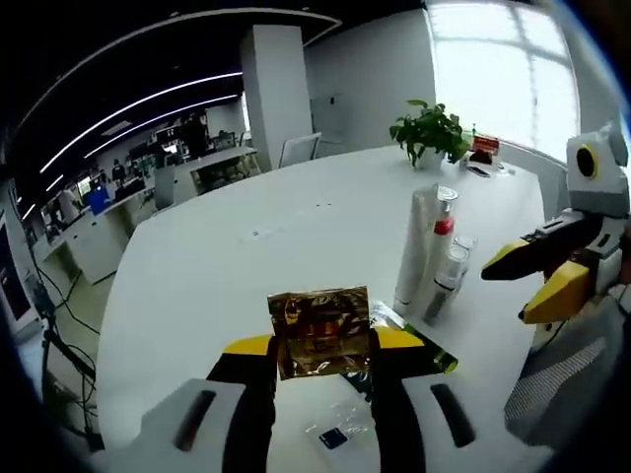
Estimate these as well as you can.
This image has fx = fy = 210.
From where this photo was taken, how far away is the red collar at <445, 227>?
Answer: About 0.222 m
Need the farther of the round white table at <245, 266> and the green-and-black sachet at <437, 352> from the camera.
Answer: The round white table
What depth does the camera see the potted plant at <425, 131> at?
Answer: About 0.725 m
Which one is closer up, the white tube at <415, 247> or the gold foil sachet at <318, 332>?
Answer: The gold foil sachet
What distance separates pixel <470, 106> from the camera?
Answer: About 1.463 m
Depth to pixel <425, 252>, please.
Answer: About 0.209 m
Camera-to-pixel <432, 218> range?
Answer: About 0.200 m
